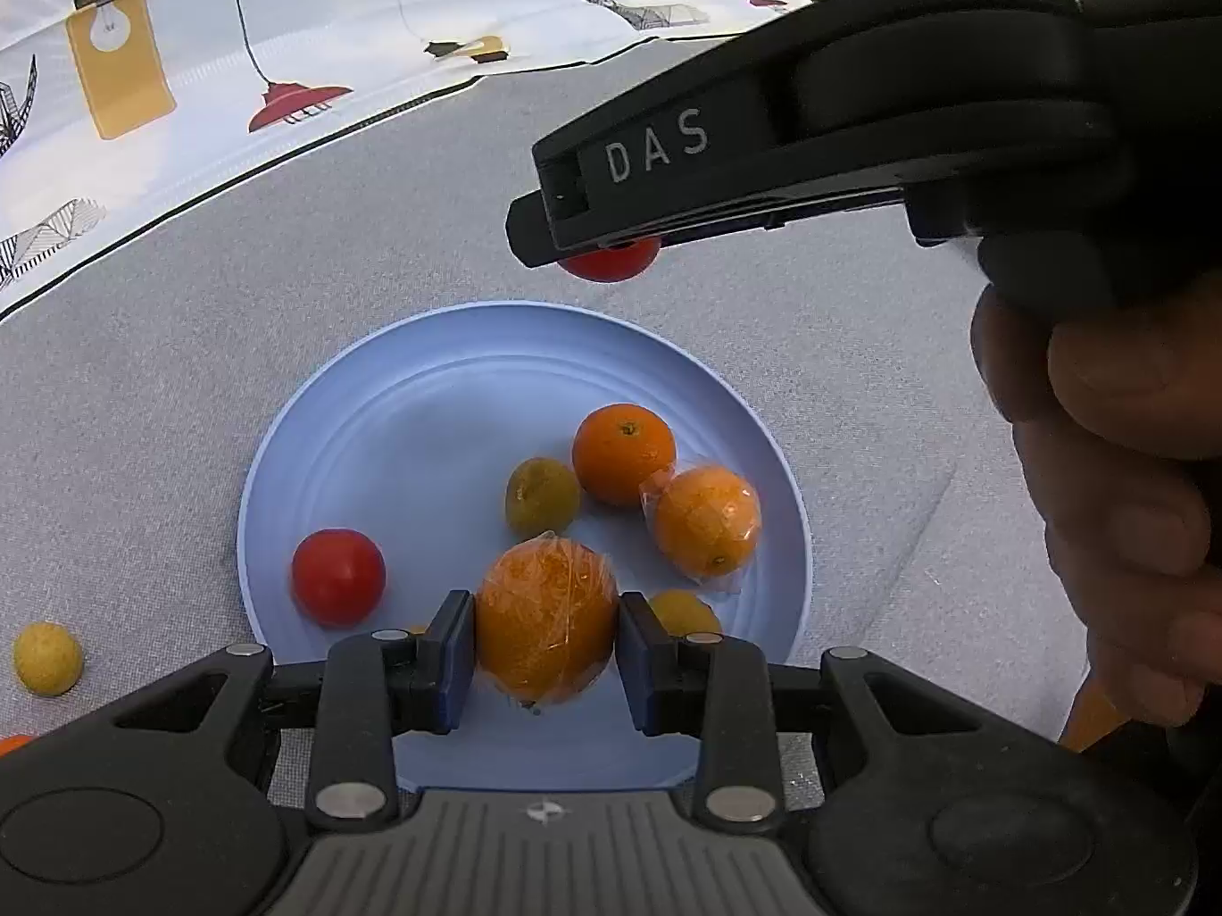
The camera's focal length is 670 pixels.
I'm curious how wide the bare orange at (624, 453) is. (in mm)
About 37 millimetres
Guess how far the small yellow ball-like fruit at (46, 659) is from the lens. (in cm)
About 16.7 centimetres
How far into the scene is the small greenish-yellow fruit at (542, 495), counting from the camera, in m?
About 0.222 metres
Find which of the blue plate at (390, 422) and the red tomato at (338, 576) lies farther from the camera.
The blue plate
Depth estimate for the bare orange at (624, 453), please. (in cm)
About 23.0 centimetres
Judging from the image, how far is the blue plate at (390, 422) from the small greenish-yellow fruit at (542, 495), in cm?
About 7.0 centimetres
